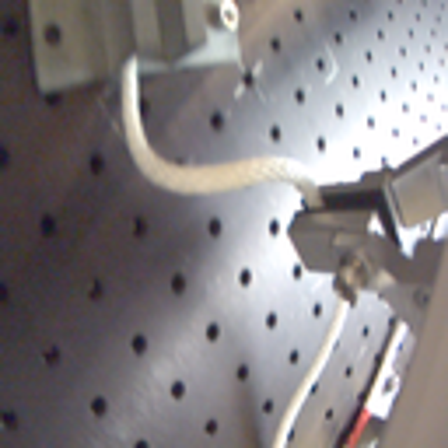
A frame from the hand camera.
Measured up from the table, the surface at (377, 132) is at 0 millimeters.
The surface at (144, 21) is 29 millimeters above the table.
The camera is 134 millimeters above the table.
